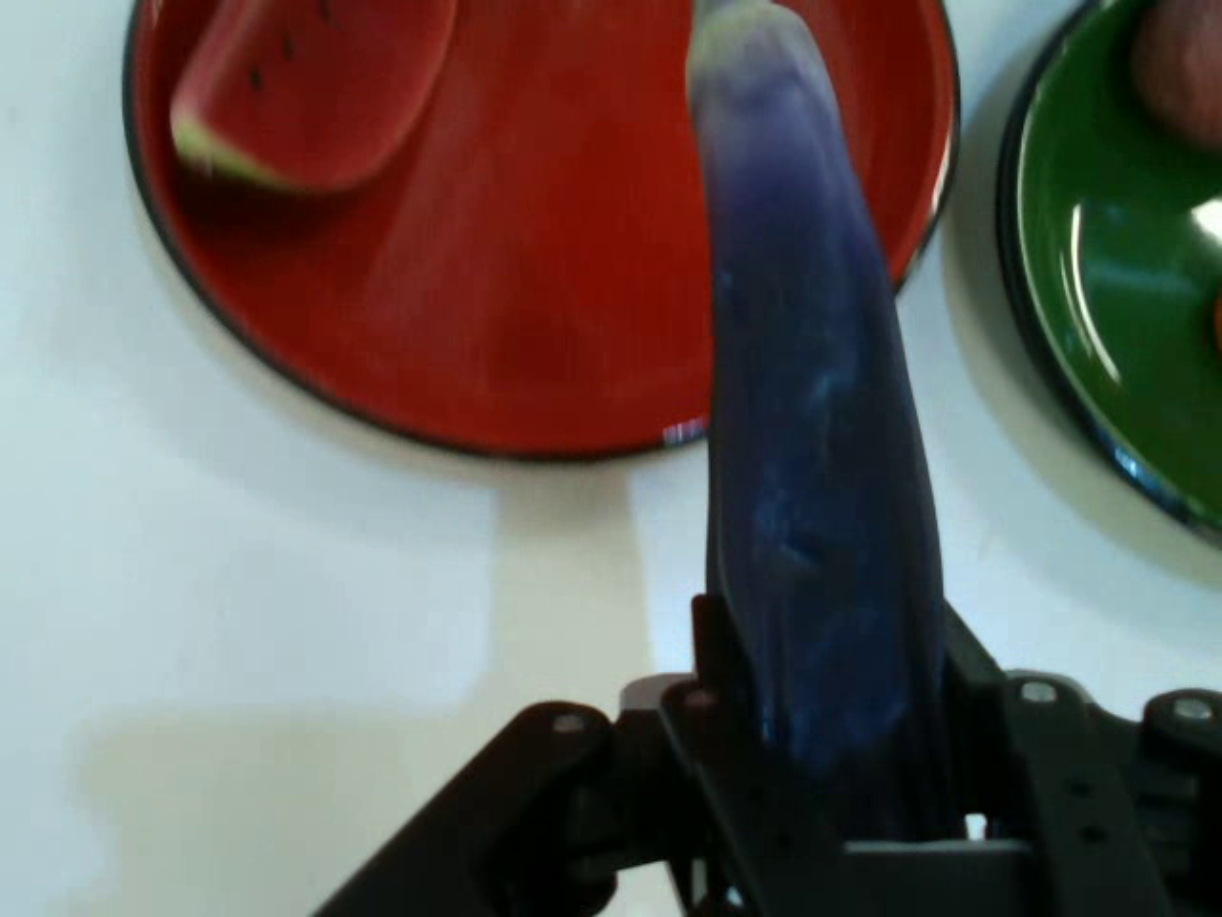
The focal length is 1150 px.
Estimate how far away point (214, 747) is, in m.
0.324
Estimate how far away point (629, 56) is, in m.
0.381
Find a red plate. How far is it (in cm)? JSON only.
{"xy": [503, 297], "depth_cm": 35.8}
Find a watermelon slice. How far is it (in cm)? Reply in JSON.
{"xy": [298, 94], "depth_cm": 30.8}
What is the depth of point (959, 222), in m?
0.375
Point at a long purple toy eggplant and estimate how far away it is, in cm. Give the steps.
Location: (825, 564)
Edges: (713, 428), (913, 412)
Size in pixels = √((913 - 713)² + (428 - 412)²) = 201 px
True size ≈ 2.8 cm
Depth = focal length · true size / size in pixels = 1150 · 2.8 / 201 = 16.0 cm
